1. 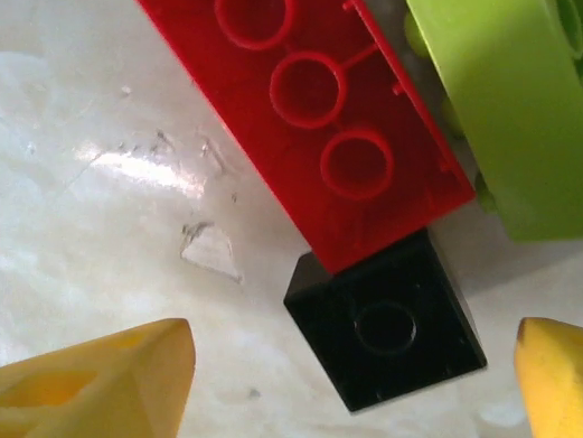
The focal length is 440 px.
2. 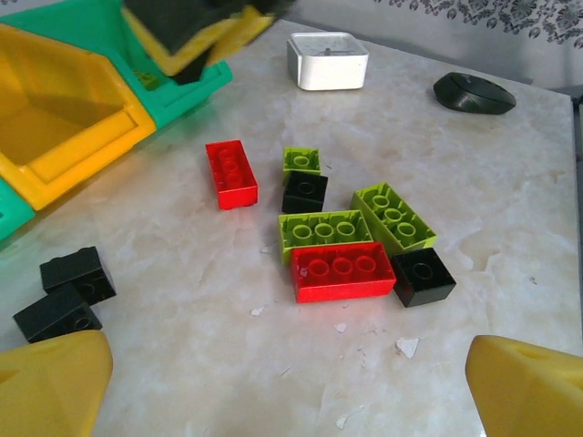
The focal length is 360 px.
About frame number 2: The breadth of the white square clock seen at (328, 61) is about 9.6 centimetres.
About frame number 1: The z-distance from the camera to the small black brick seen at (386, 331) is 9.0 centimetres.
